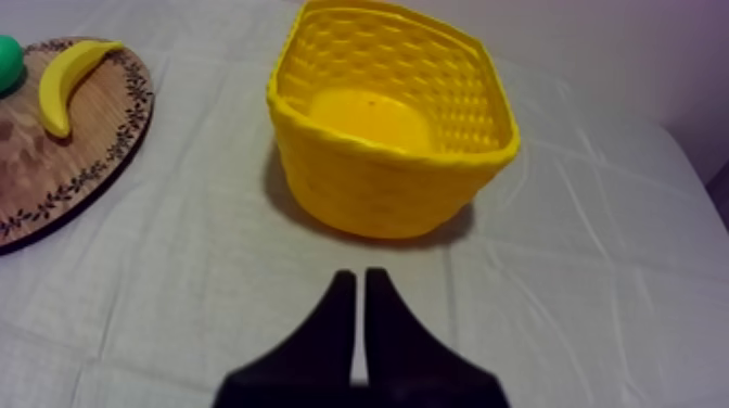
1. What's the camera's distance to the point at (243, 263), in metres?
About 0.284 metres
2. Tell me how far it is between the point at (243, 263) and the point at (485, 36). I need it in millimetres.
About 525 millimetres
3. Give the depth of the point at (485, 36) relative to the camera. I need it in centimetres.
About 61.5 centimetres
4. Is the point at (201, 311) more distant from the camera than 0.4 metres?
No
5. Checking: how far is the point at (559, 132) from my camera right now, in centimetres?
About 52.7 centimetres
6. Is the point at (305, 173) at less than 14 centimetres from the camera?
No
